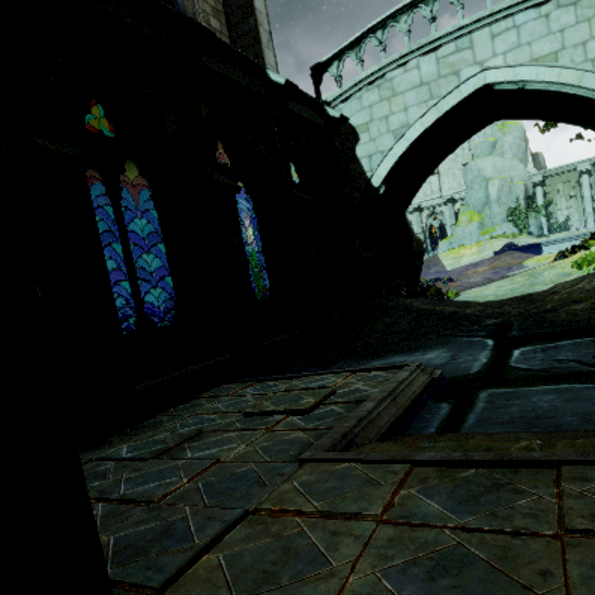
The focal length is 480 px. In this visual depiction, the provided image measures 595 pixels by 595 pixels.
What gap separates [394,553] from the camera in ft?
6.87

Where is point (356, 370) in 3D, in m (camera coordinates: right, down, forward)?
(0.81, 1.04, 6.66)

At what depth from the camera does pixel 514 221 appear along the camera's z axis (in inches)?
1777

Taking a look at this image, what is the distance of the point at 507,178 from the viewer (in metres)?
46.1

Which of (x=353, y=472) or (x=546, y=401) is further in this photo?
(x=546, y=401)

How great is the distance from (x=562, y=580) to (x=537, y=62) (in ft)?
43.6

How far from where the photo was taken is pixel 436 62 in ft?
43.8

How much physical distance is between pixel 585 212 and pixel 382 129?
3813 cm

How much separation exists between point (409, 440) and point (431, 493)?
1.46m

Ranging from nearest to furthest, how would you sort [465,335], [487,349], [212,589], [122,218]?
1. [212,589]
2. [122,218]
3. [487,349]
4. [465,335]

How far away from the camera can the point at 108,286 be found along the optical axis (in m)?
5.76

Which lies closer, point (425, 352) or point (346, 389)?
point (346, 389)

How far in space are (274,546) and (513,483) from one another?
1.33 metres

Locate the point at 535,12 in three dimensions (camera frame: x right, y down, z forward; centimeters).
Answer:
(547, -649, 1235)

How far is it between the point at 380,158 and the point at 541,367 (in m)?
9.26

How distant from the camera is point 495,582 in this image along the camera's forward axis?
180 cm

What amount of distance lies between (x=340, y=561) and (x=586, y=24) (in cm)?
1369

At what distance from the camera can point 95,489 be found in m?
3.58

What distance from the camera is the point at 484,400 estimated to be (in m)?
5.23

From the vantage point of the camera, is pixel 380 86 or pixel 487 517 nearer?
pixel 487 517

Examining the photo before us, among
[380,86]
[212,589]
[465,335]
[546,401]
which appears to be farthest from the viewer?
[380,86]

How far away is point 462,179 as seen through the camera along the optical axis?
49335mm

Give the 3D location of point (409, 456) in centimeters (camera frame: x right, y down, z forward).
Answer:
(72, 105, 309)
